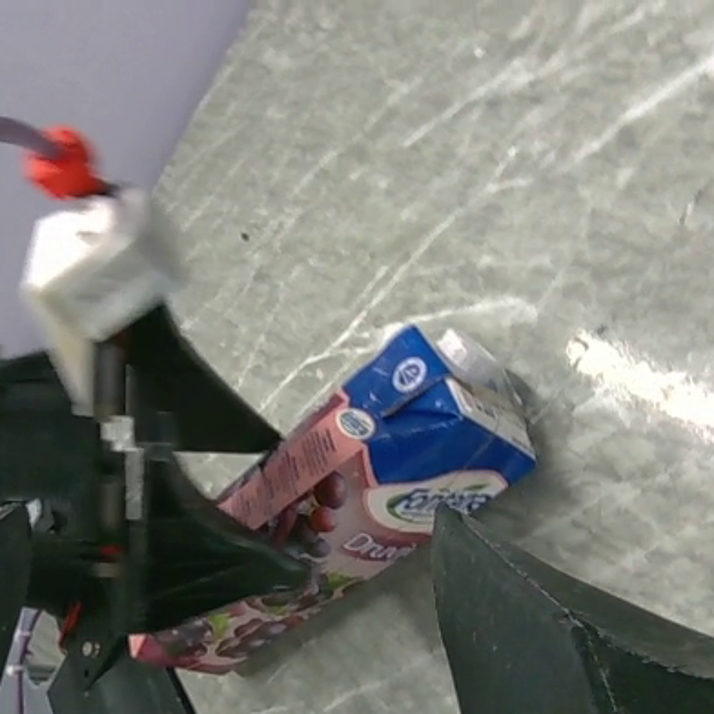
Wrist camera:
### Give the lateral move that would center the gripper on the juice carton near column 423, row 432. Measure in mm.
right 76 mm

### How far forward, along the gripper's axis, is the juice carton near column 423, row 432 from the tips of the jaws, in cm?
11.0 cm

